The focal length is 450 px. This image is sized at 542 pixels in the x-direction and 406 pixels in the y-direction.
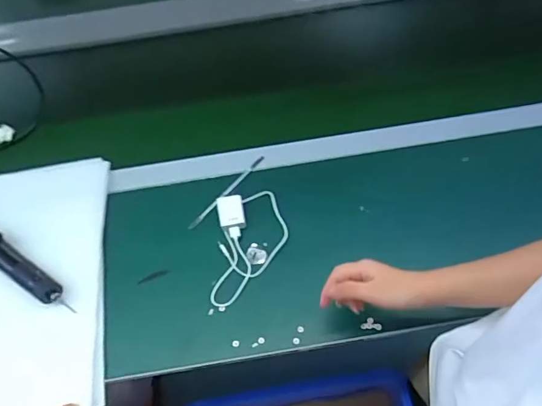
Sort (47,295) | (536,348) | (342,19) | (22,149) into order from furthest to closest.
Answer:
(342,19) > (22,149) > (47,295) > (536,348)

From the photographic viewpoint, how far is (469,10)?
0.947 meters

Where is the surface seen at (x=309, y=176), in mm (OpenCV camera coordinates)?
(63, -41, 729)

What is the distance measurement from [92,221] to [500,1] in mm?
898

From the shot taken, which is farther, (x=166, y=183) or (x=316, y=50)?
(x=316, y=50)

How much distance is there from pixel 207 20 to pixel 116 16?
17.1 cm

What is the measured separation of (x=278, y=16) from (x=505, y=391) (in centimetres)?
82.1

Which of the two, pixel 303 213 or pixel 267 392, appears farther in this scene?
pixel 267 392

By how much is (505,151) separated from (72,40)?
2.724ft

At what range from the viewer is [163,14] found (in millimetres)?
942

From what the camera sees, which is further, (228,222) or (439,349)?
(228,222)

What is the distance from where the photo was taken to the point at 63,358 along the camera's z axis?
73.4 centimetres

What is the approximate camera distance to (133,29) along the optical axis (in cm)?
95.5

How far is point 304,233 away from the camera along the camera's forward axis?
682 millimetres

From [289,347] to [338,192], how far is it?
0.251 metres

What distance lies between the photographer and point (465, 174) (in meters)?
0.703

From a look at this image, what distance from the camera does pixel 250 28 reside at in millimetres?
965

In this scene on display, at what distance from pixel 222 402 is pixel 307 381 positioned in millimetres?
185

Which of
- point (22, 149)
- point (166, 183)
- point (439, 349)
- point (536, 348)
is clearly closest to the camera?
point (536, 348)

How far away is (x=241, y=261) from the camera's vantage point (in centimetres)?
68.2

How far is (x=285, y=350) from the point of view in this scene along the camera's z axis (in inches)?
24.14

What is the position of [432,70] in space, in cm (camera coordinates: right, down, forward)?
(38.1, -31.1, 106.1)

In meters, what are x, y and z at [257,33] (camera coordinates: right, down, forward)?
(-0.022, -0.345, 0.980)
